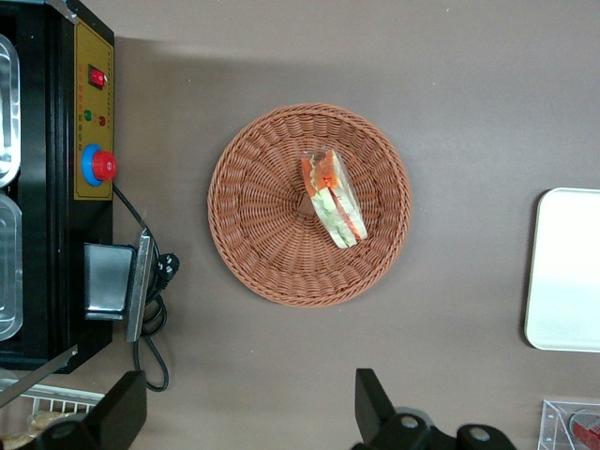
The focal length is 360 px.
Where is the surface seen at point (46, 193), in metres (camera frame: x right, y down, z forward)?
(-0.300, -0.042, 0.423)

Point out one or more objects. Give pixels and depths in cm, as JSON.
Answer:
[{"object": "beige tray", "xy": [567, 271], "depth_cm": 58.0}, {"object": "round woven basket", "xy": [253, 216], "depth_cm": 56.1}, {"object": "sandwich", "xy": [332, 198], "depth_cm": 46.6}, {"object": "red button", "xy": [105, 166], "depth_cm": 48.2}]

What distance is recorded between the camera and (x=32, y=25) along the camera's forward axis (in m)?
0.405

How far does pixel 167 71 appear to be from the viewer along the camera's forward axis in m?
0.554

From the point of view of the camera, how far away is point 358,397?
0.463 ft

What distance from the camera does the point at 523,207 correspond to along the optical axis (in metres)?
0.577

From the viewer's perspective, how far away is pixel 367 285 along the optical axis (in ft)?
1.739

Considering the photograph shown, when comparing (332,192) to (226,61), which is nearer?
(332,192)

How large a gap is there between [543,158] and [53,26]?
0.693 m

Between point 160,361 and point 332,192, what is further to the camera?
point 160,361

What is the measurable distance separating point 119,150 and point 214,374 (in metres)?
0.386

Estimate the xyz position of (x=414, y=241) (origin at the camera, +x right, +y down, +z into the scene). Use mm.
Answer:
(179, 19, 580)

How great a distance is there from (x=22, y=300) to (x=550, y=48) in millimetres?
824

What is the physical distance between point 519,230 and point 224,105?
507 millimetres

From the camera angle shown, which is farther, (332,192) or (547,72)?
(547,72)

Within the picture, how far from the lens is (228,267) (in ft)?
1.895

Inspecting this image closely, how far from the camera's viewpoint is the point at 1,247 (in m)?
0.424

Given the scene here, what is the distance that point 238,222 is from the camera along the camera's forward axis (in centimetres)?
55.8
